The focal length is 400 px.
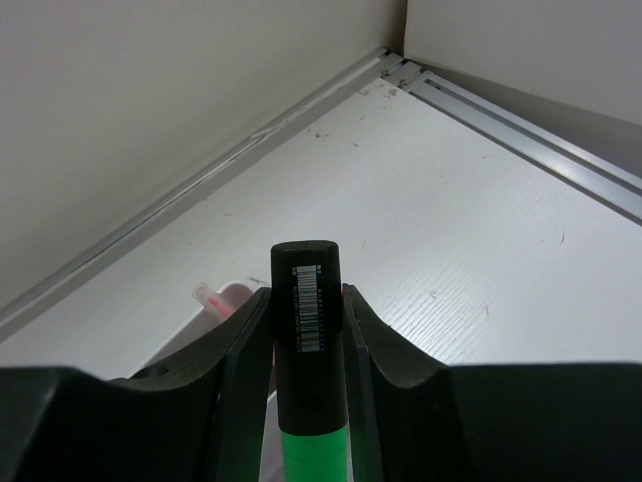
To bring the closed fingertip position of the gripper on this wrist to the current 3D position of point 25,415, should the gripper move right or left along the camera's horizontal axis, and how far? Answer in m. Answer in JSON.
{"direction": "left", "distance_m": 0.019}

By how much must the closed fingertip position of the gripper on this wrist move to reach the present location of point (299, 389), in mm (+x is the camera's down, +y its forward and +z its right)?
(31, -12, -3)

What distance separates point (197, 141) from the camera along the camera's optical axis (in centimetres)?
41.7

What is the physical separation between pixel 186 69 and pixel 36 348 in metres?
0.28

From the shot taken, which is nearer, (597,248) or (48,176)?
(597,248)

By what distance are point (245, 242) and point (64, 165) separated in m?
0.17

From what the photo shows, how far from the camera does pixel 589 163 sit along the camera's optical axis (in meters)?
0.37

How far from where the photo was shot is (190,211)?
40.7 centimetres

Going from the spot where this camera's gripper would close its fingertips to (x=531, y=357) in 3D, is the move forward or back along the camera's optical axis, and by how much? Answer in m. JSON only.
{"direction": "forward", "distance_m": 0.131}

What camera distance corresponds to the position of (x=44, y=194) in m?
0.35

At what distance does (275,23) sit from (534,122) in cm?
28.7

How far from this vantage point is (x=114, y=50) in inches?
12.13

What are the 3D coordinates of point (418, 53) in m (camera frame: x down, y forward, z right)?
(-0.234, 0.485, 0.118)

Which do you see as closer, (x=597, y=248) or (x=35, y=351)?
(x=597, y=248)

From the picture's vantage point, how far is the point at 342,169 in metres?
0.40

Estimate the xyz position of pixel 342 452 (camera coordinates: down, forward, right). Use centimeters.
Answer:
(7.8, 14.7, 0.7)

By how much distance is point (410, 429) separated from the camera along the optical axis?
0.138 ft

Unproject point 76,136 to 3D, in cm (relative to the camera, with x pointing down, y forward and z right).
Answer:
(-9.1, 33.2, -20.8)

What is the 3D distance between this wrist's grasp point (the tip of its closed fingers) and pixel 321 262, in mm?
20

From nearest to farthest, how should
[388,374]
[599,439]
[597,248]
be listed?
1. [599,439]
2. [388,374]
3. [597,248]

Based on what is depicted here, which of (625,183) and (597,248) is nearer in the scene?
(597,248)

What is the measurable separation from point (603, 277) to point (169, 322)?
353 millimetres

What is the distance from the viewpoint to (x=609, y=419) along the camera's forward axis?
1.21 inches

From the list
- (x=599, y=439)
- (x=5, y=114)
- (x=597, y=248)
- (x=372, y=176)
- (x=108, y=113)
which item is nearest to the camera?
(x=599, y=439)

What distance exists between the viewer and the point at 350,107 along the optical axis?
451 mm

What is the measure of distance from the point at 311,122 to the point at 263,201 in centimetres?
12.0

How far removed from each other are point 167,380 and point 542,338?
11.43 inches
